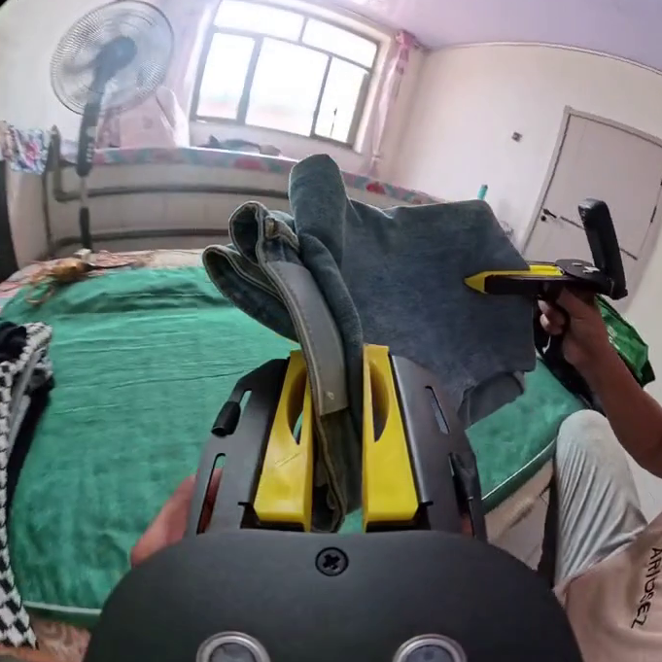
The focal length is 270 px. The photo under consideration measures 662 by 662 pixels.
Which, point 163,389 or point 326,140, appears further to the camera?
point 326,140

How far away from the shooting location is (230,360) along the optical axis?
493 mm

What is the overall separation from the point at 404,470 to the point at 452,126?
4033 millimetres

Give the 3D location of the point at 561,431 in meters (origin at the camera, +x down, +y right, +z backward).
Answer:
(0.231, 0.557, -0.488)

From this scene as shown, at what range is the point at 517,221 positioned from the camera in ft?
7.554

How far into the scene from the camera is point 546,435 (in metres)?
0.483

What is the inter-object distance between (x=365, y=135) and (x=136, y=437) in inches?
165.19

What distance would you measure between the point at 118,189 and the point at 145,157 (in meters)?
0.218

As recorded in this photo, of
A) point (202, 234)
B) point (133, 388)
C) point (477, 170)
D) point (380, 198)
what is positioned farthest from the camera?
point (477, 170)

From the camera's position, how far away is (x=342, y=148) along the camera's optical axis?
10.672 ft

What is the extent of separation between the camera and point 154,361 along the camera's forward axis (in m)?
0.442

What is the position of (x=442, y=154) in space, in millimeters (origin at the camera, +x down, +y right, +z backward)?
(-2301, 1402, -2953)

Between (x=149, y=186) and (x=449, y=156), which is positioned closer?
(x=149, y=186)

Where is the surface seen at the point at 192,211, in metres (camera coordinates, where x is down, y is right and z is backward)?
(-0.691, -0.788, -1.384)

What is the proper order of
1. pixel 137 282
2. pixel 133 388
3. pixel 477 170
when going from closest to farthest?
1. pixel 133 388
2. pixel 137 282
3. pixel 477 170

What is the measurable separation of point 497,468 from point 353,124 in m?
4.284

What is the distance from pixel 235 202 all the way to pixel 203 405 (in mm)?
1422

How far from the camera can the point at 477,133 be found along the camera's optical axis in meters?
2.462

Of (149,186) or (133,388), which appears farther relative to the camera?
(149,186)

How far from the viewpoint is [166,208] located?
130.1 centimetres

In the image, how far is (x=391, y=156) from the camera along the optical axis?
3550 millimetres

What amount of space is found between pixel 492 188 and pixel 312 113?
7.705ft

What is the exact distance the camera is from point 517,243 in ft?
7.579
